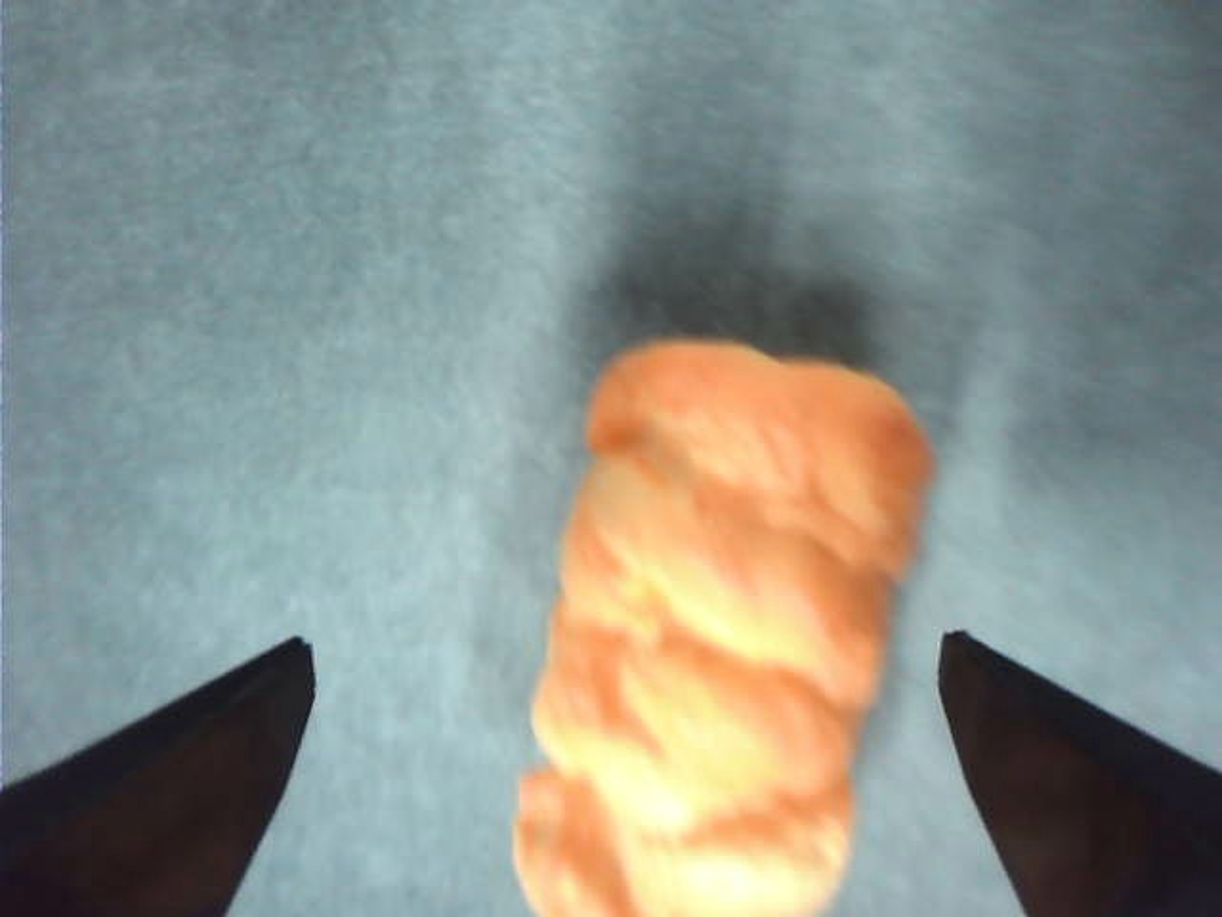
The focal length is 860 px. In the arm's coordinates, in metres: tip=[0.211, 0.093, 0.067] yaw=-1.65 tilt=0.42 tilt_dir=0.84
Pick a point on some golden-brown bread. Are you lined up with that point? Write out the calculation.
Golden-brown bread: pixel (736, 633)
Spot straight below the gripper: (646, 648)
Error right in the picture ≈ 0.013 m
Error up in the picture ≈ 0.003 m
Picture right, in the arm's axes = (cos(yaw), sin(yaw)) = (cos(-1.65), sin(-1.65)) = (-0.079, -0.997)
Picture up, in the arm's axes = (-sin(yaw), cos(yaw)) = (0.997, -0.079)
Move = error right * picture right + error up * picture up = 0.013 * (-0.079, -0.997) + 0.003 * (0.997, -0.079) = (0.002, -0.013) m
New position = tip + move = (0.211, 0.093) + (0.002, -0.013) = (0.213, 0.080) m
Distance to move = sqrt(0.002^2 + (-0.013)^2) = 0.013 m
Lined up (within 0.02 m)? 0.013 < 0.02, so yes
